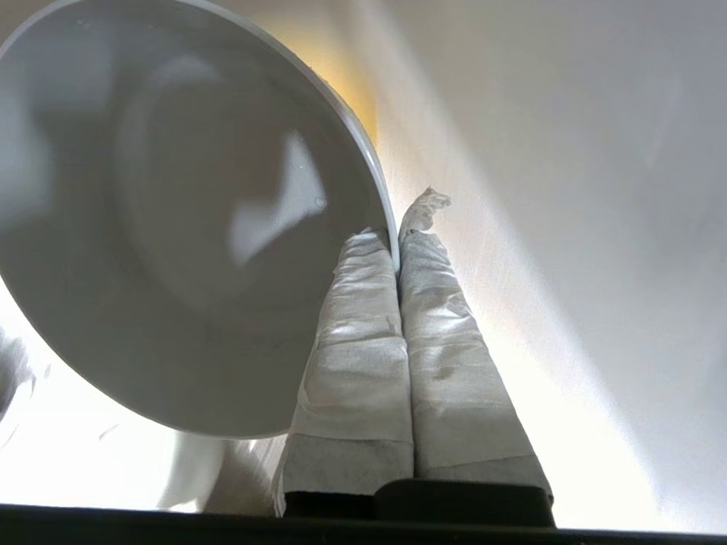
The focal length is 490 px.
depth reading for the surface at [29, 383] - 47.2 cm
the surface at [495, 324] to the surface at [45, 462] straight line - 46.1 cm
direct distance the surface at [406, 195]–the surface at [29, 383] - 41.5 cm
the surface at [495, 324] depth estimate - 42.7 cm
